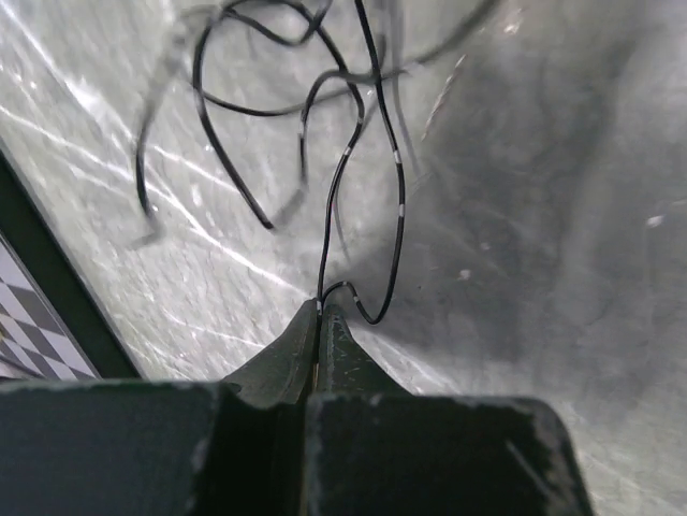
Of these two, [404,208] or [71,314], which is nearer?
[404,208]

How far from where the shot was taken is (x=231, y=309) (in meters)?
0.185

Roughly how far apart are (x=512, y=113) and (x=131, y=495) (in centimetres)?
9.1

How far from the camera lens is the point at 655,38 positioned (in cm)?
7.1

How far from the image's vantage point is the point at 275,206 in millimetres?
137

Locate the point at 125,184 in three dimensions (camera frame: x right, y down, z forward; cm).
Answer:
(-9.0, -3.1, 17.2)

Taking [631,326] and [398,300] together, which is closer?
[631,326]

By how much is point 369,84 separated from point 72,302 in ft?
0.759

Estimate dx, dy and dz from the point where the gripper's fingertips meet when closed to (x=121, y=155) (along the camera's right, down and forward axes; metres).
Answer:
(-0.080, -0.059, 0.013)

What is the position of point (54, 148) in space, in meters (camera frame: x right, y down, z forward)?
(-0.127, -0.049, 0.184)

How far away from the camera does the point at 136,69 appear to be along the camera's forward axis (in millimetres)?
133

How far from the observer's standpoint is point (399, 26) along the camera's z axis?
0.089 meters

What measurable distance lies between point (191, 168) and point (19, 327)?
0.803ft

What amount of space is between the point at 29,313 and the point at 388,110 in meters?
0.275

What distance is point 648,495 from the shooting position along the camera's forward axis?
12.7cm

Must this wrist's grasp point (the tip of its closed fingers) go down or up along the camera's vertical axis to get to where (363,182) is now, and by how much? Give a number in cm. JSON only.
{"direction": "up", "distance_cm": 3.9}

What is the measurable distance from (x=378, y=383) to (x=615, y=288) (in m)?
0.062

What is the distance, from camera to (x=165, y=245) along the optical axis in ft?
0.598

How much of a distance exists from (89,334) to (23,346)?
116mm

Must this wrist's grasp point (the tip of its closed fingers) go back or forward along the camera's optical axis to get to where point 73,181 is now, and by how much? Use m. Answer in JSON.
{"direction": "forward", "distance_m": 0.042}

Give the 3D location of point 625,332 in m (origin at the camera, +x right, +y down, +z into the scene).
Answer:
(0.070, 0.018, 0.102)

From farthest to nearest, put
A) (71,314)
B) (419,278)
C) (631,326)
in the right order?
1. (71,314)
2. (419,278)
3. (631,326)

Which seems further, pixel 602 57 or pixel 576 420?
pixel 576 420

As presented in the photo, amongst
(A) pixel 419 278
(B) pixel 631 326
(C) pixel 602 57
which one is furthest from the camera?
(A) pixel 419 278

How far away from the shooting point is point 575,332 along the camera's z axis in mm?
109

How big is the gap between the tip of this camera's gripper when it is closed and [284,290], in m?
0.020

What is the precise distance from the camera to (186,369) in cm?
24.6
